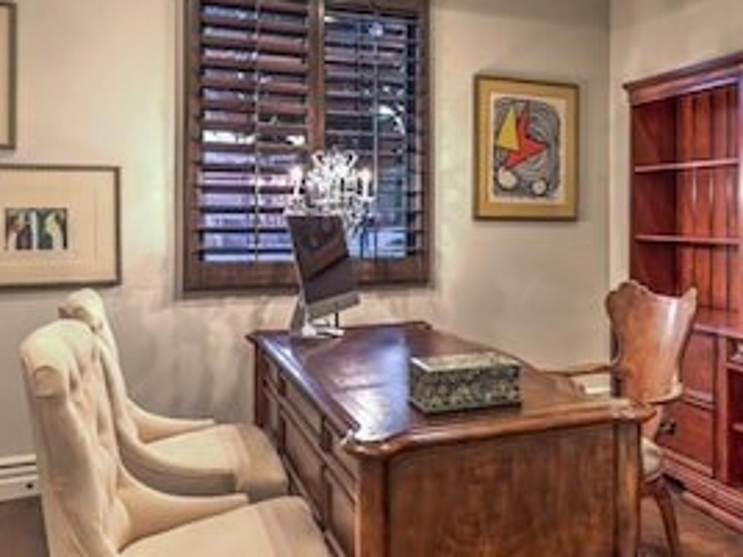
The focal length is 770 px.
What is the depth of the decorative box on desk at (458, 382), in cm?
186.3
